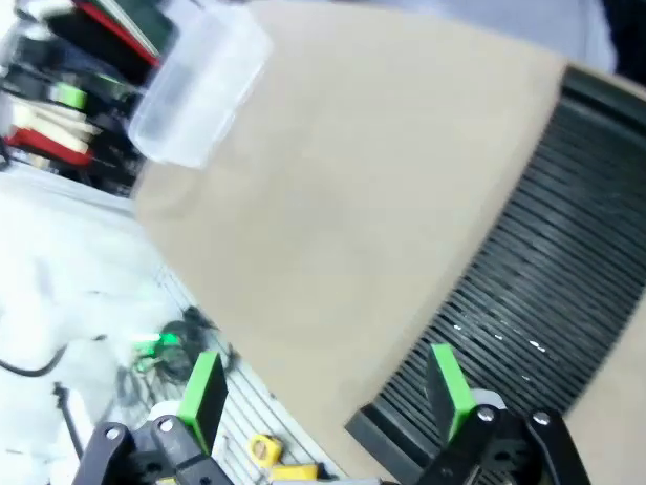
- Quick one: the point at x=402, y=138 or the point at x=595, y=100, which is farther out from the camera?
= point at x=402, y=138
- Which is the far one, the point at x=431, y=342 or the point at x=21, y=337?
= point at x=21, y=337
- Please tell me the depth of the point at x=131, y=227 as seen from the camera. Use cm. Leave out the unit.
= 186.3
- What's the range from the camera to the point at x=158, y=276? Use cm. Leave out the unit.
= 91.7
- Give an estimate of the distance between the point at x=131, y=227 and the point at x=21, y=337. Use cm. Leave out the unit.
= 138.4
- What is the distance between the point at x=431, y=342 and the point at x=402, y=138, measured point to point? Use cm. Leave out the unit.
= 26.4
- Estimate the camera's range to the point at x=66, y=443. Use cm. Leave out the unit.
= 91.4
